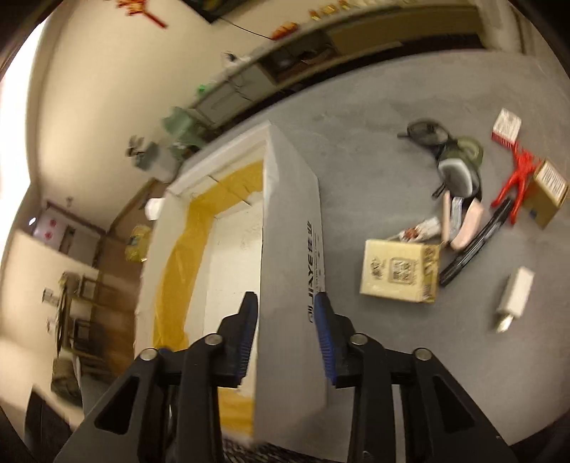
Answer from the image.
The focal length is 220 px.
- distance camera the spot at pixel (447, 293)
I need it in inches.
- 6 inches, roughly.
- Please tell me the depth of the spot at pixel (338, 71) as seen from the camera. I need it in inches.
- Estimated at 44 inches.
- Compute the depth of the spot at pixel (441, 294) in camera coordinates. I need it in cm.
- Roughly 17 centimeters.
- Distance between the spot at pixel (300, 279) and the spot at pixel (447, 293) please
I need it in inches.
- Somewhere around 6 inches.
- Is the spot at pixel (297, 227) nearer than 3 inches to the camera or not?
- No
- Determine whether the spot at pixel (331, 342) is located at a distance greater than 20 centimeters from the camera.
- No
